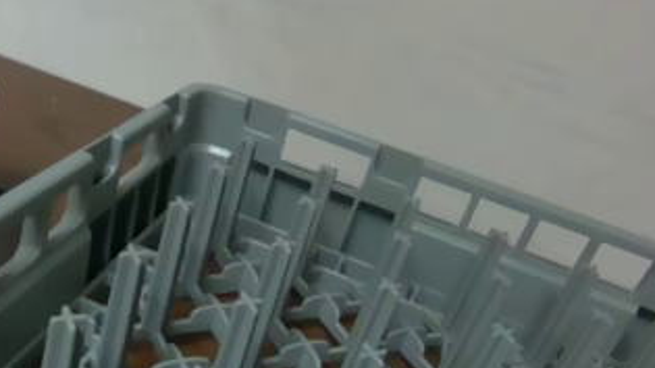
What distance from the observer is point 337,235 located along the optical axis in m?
0.485

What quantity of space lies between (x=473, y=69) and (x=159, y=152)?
0.290 metres

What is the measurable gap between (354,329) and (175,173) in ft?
0.537

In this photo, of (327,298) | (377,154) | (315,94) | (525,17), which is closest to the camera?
(327,298)

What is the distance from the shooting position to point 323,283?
45.5 centimetres

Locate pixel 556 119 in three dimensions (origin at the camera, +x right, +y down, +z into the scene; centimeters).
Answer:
(18.6, -5.2, 58.9)

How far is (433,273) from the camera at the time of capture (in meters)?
0.473

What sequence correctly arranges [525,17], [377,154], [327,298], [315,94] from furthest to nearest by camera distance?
1. [315,94]
2. [525,17]
3. [377,154]
4. [327,298]

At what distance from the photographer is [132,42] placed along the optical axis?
63.9 centimetres

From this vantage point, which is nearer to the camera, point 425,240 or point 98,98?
point 425,240

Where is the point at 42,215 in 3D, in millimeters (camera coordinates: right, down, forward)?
(-129, 14, 293)

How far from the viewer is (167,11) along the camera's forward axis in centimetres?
62.1

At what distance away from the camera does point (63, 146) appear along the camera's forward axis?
1.756 ft

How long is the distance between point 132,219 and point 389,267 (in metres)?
0.163

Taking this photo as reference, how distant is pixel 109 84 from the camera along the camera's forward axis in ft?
2.158

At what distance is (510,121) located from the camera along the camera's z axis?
597 mm

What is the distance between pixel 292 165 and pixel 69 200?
179mm

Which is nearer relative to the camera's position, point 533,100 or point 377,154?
point 377,154

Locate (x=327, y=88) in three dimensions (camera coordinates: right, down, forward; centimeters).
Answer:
(-0.2, -8.5, 61.7)

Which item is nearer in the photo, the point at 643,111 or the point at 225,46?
the point at 643,111

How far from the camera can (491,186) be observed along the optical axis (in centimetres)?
45.7

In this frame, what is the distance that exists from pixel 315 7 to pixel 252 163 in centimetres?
18.6

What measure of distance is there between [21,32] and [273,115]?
0.349 metres
